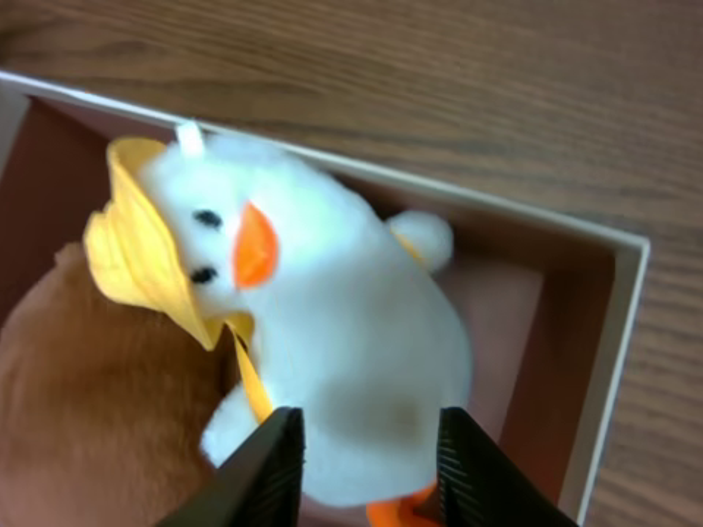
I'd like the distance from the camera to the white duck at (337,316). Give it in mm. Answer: 127mm from the camera.
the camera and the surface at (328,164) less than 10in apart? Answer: yes
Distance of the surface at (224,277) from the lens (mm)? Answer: 120mm, roughly.
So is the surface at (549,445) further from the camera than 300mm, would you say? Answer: no
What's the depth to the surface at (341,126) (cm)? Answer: Roughly 22.2cm from the viewpoint.
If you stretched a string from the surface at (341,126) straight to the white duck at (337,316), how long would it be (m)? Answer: I'd say 0.123m.
